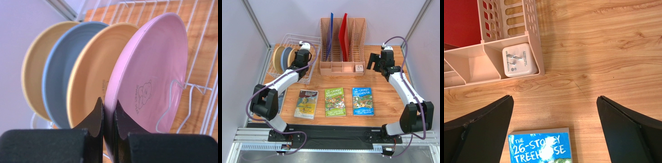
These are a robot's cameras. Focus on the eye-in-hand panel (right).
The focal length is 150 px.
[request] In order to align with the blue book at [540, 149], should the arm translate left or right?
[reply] left
